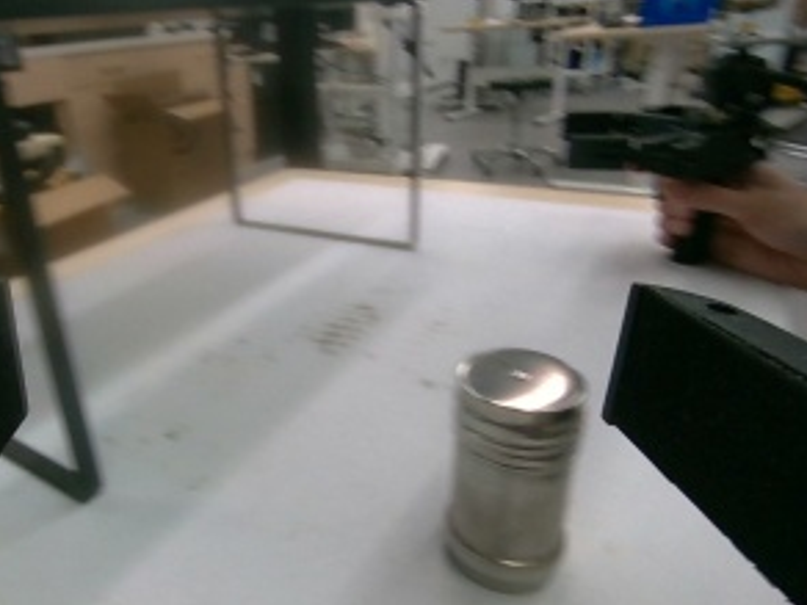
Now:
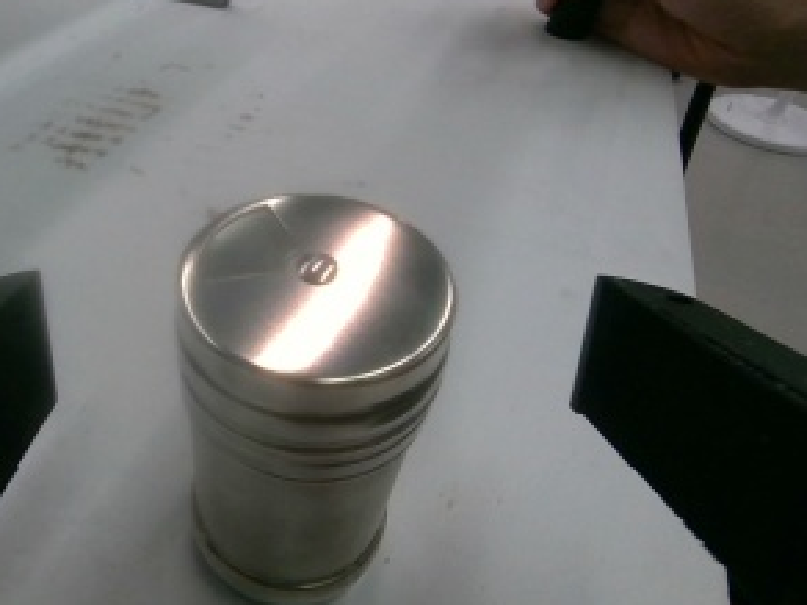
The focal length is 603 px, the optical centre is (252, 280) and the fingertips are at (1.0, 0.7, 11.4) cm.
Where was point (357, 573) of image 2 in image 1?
[552, 570]
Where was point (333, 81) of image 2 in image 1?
[499, 299]
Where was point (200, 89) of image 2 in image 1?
[404, 305]
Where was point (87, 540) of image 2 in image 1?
[381, 549]
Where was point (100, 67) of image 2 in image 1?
[331, 291]
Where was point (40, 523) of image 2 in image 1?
[353, 539]
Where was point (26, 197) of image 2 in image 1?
[302, 370]
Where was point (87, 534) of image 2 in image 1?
[380, 546]
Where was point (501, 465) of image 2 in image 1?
[645, 533]
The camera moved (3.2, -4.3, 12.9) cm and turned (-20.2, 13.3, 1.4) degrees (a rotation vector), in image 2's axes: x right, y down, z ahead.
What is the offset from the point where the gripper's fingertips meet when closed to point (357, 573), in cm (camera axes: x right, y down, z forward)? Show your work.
Match in image 1: (552, 570)
Lens distortion: small
With the camera's turn undone = (552, 570) rotated by (20.2, -13.3, -1.4) degrees = (377, 321)
Parallax in y = 321 - 573 = -252 px
Pixels from centre = 321 - 280 = 41 px
Depth = (focal length * move down - pixels from centre * move ahead) / parallax = (603 * (-4.3) - 41 * 12.9) / (-252) = (-2592.9 - 528.9) / (-252) = -3121.8 / (-252) = 12.4 cm
Right of the camera = (x - centre x) * depth / focal length = (357 - 252) * 12.4 / 603 = 2.2 cm
Down from the camera = (y - centre y) * depth / focal length = (573 - 280) * 12.4 / 603 = 6.0 cm
Offset = (right, down, depth) - fingertips = (2.2, 6.0, 12.4) - (1.0, 0.7, 11.4) = (1.2, 5.3, 1.0) cm
Would closing now pinch that exact spot? no
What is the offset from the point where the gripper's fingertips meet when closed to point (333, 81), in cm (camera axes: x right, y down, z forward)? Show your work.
Match in image 1: (499, 299)
Lens distortion: small, but there's too little parallax to triangulate reliably
Depth: about 30.8 cm
Right of the camera = (x - centre x) * depth / focal length = (333 - 252) * 30.8 / 603 = 4.1 cm
Down from the camera = (y - centre y) * depth / focal length = (81 - 280) * 30.8 / 603 = -10.2 cm
Offset = (right, down, depth) - fingertips = (4.1, -10.2, 30.8) - (1.0, 0.7, 11.4) = (3.1, -10.9, 19.4) cm
Would closing now pinch that exact spot? no
